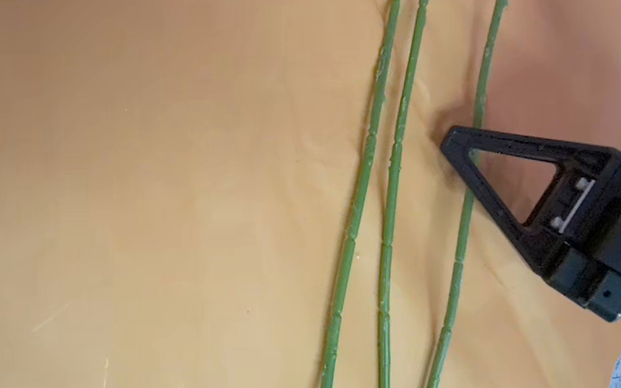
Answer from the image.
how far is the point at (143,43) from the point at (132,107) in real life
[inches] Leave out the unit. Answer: 0.9
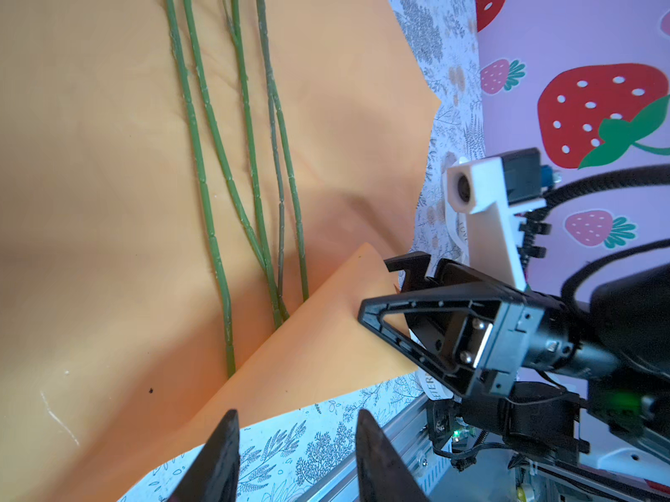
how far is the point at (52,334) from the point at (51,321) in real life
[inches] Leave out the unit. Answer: 0.3
